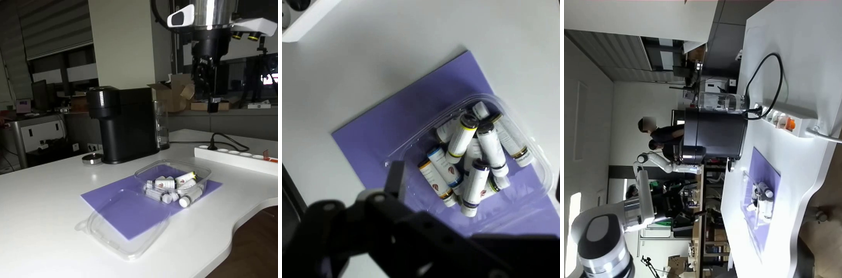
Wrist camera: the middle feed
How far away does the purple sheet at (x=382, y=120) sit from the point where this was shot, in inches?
That's 17.0 in.
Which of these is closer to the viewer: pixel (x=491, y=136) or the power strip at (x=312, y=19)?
The nearer one is pixel (x=491, y=136).
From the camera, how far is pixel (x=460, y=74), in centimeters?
Maybe 37.5 cm.
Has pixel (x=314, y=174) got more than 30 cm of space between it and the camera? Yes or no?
Yes.
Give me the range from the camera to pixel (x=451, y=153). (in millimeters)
Looks like 380 mm.
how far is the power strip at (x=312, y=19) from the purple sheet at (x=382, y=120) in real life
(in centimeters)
Around 16.8 cm.
